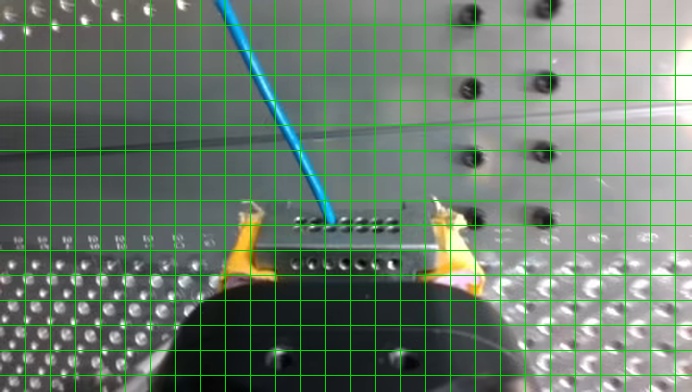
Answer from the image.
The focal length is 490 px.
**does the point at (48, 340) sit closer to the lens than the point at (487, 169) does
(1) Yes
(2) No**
2

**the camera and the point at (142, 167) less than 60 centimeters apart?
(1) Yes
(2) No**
1

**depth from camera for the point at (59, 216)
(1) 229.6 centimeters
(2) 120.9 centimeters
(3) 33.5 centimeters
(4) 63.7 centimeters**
3

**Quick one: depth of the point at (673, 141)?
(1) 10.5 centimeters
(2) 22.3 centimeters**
2

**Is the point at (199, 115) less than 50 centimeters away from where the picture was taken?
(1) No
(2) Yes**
2

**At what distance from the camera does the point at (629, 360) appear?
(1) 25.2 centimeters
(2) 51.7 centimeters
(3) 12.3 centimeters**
1

